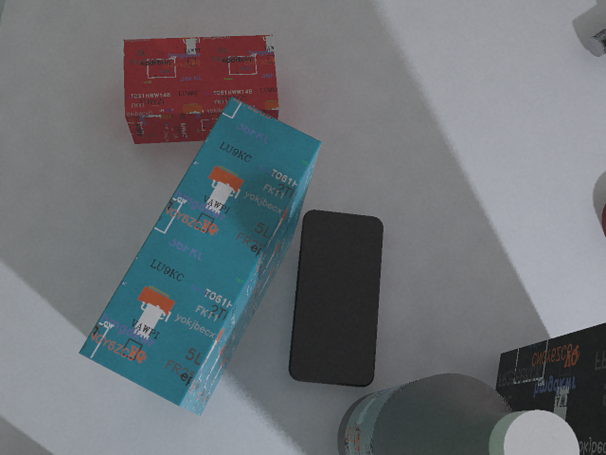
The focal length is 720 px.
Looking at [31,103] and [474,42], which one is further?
[474,42]

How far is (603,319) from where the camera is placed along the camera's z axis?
1.999 ft

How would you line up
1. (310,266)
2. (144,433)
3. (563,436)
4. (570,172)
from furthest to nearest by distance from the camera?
(570,172) → (310,266) → (144,433) → (563,436)

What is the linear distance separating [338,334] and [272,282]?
0.068 m

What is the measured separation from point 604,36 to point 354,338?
0.360 metres

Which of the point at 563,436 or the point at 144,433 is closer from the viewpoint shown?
the point at 563,436

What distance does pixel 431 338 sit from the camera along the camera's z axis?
1.941ft

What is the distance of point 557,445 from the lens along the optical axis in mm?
279

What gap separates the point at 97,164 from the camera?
60.6 cm

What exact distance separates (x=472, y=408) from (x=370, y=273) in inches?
9.88

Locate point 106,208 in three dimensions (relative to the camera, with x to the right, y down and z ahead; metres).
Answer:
(-0.162, -0.016, 0.597)

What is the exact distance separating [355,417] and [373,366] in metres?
0.076

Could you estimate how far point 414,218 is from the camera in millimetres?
618

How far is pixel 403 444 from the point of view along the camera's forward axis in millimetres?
371

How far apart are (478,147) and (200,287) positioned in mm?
363

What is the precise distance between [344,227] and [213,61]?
0.171m

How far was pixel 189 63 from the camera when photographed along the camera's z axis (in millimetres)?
575

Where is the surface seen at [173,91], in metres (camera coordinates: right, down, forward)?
(-0.101, -0.107, 0.568)

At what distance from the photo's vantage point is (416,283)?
603mm

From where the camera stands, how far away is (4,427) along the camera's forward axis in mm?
544

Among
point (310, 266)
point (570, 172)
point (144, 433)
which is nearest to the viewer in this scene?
point (144, 433)

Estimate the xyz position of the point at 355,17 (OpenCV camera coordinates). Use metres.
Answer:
(0.048, -0.193, 0.666)

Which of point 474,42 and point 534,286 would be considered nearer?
point 534,286
